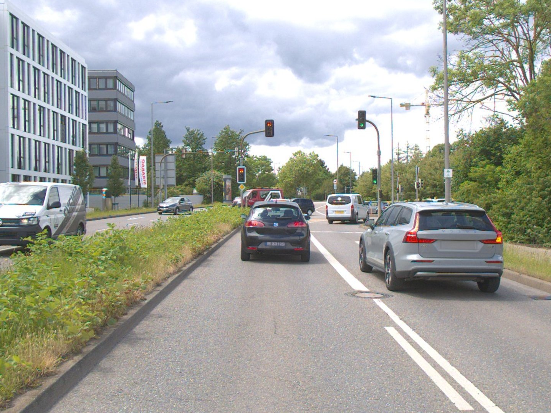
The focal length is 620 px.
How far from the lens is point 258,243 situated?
47.8 feet

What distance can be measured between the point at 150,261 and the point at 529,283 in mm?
7003

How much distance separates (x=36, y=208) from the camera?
1734cm

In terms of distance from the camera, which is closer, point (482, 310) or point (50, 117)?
point (482, 310)

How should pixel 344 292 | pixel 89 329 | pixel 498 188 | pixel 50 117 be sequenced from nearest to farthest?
pixel 89 329 < pixel 344 292 < pixel 498 188 < pixel 50 117

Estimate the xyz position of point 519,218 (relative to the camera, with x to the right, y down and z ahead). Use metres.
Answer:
(10.58, 0.49, 26.79)

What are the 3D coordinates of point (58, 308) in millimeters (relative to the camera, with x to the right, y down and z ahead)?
(-2091, 938, 6000)

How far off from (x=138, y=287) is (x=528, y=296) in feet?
20.4

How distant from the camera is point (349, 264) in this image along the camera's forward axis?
48.8ft

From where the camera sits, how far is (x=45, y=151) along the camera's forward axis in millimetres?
65616

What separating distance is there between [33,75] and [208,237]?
51.4 metres

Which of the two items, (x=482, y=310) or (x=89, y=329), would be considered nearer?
(x=89, y=329)

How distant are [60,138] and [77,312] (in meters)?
67.9

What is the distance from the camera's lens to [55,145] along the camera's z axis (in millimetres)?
67940

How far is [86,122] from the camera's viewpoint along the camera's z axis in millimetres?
79595

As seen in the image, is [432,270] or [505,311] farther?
[432,270]

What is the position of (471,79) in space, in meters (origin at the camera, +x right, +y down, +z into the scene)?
(8.60, -5.30, 27.05)

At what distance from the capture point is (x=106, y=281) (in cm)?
746

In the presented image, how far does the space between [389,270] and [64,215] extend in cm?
1105

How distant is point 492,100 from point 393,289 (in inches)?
770

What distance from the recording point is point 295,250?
46.5 feet

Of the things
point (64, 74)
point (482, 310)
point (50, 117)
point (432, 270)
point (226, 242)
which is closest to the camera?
point (482, 310)

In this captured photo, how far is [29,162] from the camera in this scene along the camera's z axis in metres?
60.9
